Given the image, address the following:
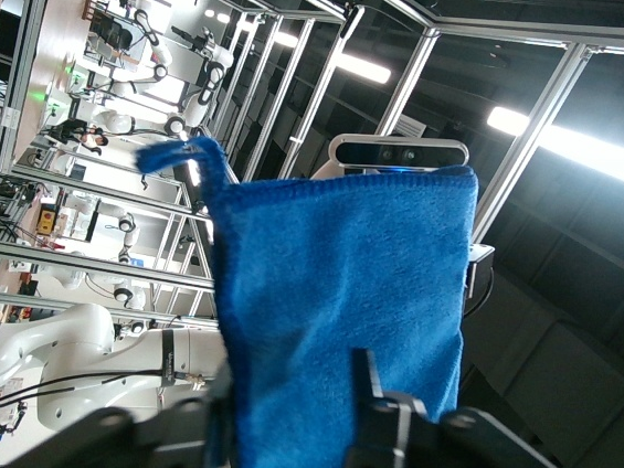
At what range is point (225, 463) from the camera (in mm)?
139

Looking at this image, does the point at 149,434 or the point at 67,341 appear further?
the point at 67,341

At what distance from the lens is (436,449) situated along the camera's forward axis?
0.106 meters

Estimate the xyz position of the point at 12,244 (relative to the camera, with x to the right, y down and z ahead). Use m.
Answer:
(-0.855, 0.030, 1.243)

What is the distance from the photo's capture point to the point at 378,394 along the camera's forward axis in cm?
12.5

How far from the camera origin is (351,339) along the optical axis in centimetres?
16.7

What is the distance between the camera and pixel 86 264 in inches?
52.57

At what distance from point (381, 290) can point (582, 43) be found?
124.4 centimetres

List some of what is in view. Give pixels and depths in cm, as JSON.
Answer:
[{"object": "towel", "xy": [338, 321], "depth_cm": 16.2}]

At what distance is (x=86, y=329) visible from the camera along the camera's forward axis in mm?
793

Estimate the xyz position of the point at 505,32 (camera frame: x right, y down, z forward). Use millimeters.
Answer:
(519, -542, 1116)

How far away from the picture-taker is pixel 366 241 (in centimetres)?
16.8

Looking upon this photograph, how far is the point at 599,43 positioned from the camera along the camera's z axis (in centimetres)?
103.5

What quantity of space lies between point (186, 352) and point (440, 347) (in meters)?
0.727

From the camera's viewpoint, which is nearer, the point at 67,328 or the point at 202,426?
the point at 202,426

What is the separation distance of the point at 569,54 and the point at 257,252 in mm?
1342

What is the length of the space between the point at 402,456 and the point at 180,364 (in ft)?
2.622

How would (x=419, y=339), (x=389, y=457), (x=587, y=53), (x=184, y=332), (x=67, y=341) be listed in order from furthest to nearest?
(x=587, y=53) → (x=184, y=332) → (x=67, y=341) → (x=419, y=339) → (x=389, y=457)
